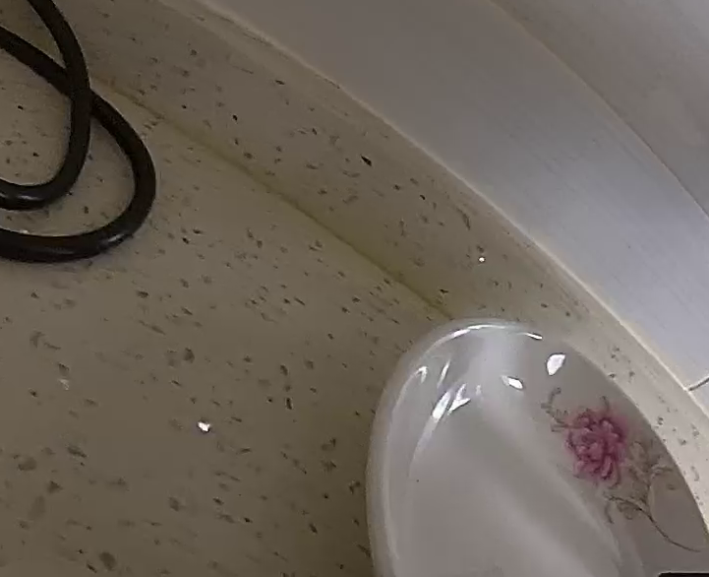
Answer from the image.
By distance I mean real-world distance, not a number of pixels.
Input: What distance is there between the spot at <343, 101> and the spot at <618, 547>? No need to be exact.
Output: 17 cm
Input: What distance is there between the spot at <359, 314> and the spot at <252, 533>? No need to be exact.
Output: 9 cm
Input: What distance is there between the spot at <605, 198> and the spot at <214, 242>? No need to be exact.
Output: 13 cm
